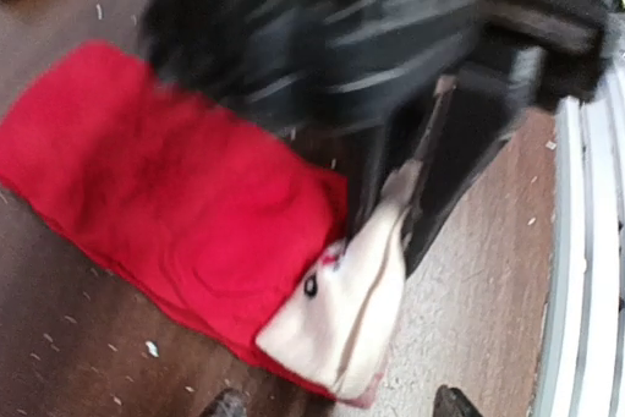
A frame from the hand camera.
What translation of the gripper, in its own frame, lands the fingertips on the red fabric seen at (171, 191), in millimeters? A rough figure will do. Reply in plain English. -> The red fabric seen at (171, 191) is 65 millimeters to the left, 26 millimeters up and 72 millimeters forward.
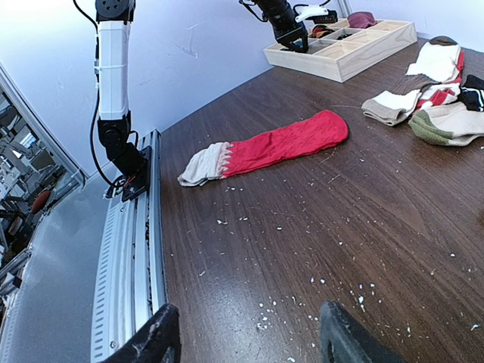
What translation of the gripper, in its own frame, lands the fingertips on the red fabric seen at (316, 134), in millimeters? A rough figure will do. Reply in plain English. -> The red fabric seen at (316, 134) is 100 millimeters to the right, 7 millimeters up and 286 millimeters forward.
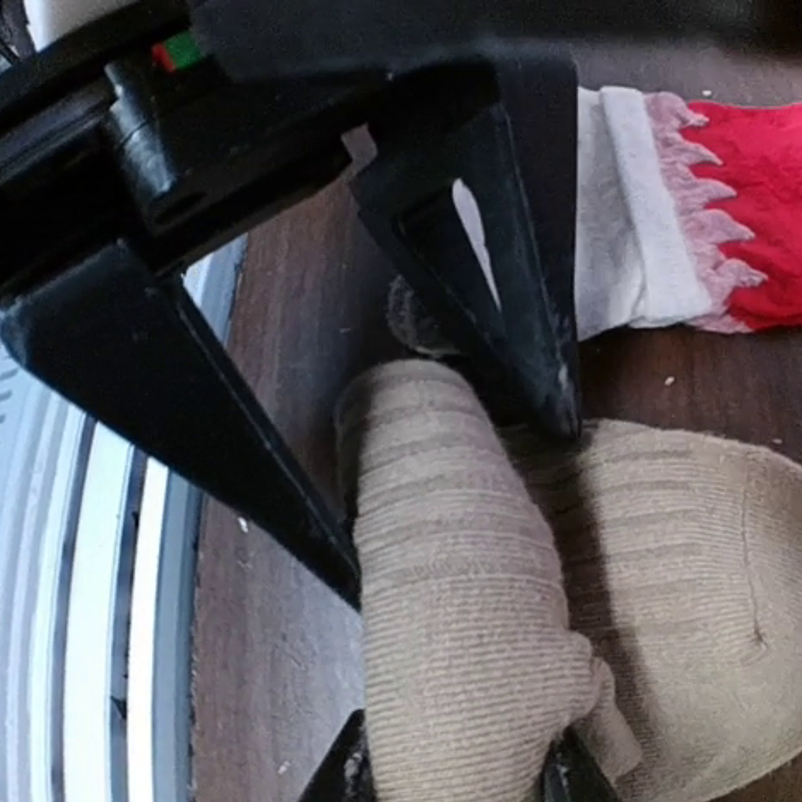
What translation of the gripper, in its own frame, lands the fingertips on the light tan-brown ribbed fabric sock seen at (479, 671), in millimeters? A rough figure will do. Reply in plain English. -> The light tan-brown ribbed fabric sock seen at (479, 671) is 2 millimeters to the right, 31 millimeters up and 15 millimeters back.
